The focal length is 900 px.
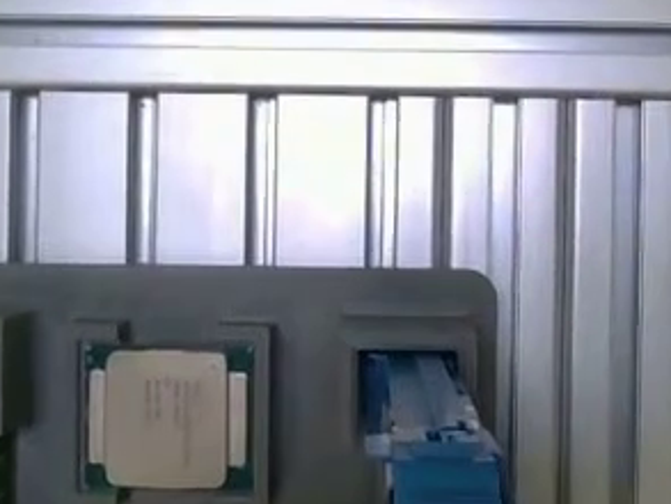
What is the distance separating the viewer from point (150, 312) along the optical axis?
0.951ft

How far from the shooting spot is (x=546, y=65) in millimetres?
287

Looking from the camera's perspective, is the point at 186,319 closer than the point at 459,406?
No

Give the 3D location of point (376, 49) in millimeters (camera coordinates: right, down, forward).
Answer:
(14, -66, 291)

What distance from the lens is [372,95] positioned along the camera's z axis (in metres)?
0.29

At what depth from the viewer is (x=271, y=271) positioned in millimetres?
287

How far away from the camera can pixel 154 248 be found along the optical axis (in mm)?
298

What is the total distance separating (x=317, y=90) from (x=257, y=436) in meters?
0.11

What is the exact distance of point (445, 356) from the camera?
253 mm

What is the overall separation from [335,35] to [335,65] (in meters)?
0.01

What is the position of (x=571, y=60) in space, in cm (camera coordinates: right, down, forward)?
(7.7, -6.2, 28.7)

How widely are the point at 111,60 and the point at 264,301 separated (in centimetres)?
9.4

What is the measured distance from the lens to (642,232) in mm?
287

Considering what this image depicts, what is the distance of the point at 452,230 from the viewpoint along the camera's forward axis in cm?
29.1

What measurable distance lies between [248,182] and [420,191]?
5.6 cm

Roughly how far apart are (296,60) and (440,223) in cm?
7.1

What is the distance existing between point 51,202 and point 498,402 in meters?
0.16

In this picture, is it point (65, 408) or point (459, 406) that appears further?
point (65, 408)

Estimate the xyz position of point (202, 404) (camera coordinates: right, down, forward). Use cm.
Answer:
(-4.0, 4.6, 27.6)

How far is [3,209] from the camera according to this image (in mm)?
300

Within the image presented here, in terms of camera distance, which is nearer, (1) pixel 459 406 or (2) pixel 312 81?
(1) pixel 459 406
